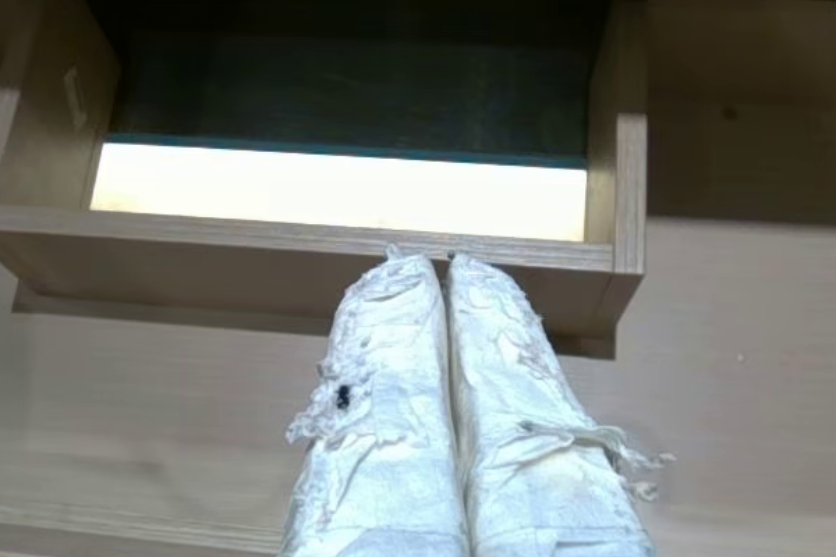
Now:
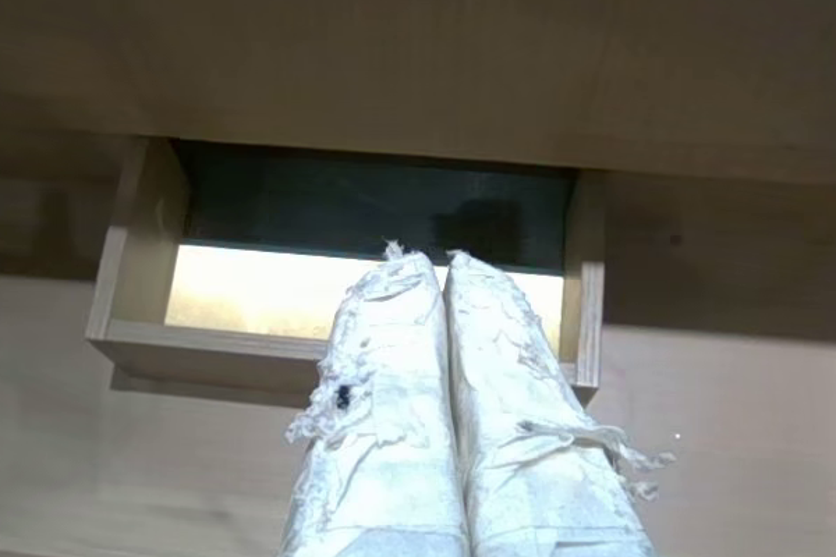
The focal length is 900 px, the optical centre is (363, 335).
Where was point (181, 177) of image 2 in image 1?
[106, 51]
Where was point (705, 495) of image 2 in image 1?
[782, 429]
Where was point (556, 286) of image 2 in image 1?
[578, 179]
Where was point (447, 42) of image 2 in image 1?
out of view
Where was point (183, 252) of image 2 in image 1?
[109, 149]
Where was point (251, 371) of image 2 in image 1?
[184, 274]
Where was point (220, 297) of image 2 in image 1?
[157, 199]
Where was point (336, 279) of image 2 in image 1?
[302, 175]
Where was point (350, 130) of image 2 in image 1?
out of view
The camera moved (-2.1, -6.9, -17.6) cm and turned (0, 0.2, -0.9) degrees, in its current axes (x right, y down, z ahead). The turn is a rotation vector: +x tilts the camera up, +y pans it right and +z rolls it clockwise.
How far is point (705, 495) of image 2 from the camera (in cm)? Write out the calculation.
Same point in image 1: (782, 429)
Lens distortion: small
Corrected for the turn = (782, 429) rotated by (0, -0.2, 0.9) degrees = (777, 435)
Shift in x = 777 - 705 = 72 px
Pixels from centre = 777 - 363 = 414 px
Depth = (focal length * move right - pixels from centre * move ahead) / shift = (900 * (-2.1) - 414 * (-17.6)) / 72 = (-1890 - (-7286.4)) / 72 = 5396.4 / 72 = 74.9 cm
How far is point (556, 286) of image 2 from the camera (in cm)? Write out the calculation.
Same point in image 1: (578, 179)
Lens distortion: small
Corrected for the turn = (578, 179) rotated by (0, -0.2, 0.9) degrees = (577, 182)
Shift in y = 182 - 286 = -104 px
Pixels from centre = 182 - 335 = -153 px
Depth = (focal length * move down - pixels from centre * move ahead) / shift = (900 * (-6.9) - (-153) * (-17.6)) / (-104) = (-6210 - 2692.8) / (-104) = -8902.8 / (-104) = 85.6 cm
